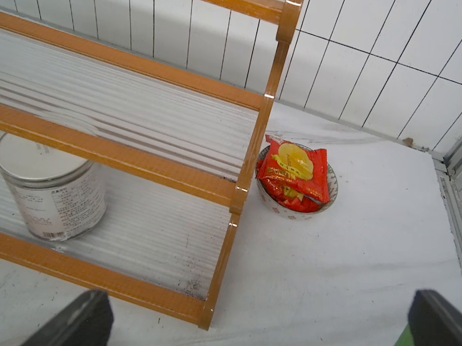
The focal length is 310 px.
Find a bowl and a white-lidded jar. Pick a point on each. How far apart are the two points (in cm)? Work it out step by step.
Bowl: pixel (280, 210), depth ≈ 41.2 cm
White-lidded jar: pixel (56, 183), depth ≈ 29.2 cm
Offset across the image ≈ 22.2 cm
Depth offset = 41.2 − 29.2 = 12.0 cm
Total distance = √(offset across the image² + depth offset²) = √(22.2² + 12.0²) = 25.2 cm
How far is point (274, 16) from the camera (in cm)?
20.0
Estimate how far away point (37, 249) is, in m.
0.33
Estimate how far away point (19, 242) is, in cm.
32.9
